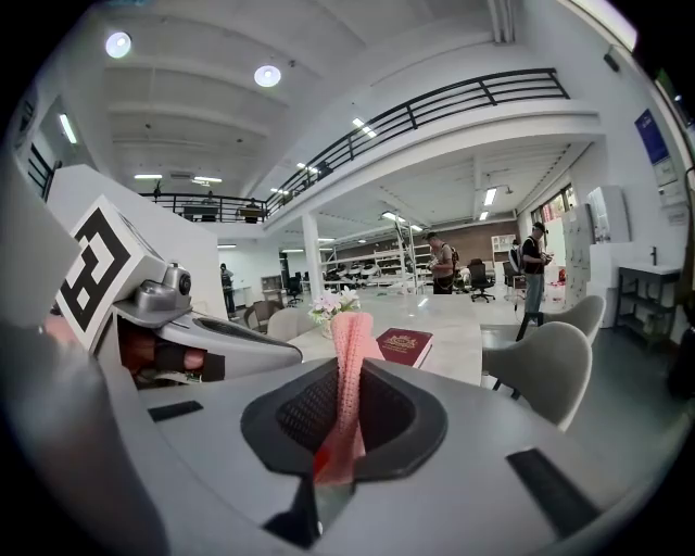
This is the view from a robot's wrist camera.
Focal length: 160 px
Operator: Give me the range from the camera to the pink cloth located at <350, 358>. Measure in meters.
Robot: Roughly 0.090 m from the viewpoint.
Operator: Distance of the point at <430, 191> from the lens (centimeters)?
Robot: I'd estimate 342.0 cm.
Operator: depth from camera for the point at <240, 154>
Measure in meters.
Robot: 3.298 m.
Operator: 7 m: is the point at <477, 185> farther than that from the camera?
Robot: no
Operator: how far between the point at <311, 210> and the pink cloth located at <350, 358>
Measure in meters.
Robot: About 3.830 m apart.
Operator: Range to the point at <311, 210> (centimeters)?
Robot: I'd say 347.8 cm.
